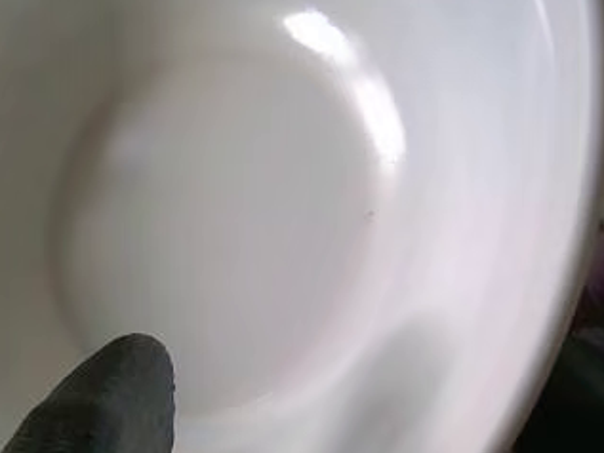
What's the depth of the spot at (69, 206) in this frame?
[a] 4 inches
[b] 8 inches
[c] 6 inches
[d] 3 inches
c
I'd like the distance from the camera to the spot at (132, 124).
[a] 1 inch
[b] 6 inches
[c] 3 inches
b
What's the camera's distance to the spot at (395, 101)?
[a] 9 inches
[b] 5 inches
b
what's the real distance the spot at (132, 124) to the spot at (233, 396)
2 inches.
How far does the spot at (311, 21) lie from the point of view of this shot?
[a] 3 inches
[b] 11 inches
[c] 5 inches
c
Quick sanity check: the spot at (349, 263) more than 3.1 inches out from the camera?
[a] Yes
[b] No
a
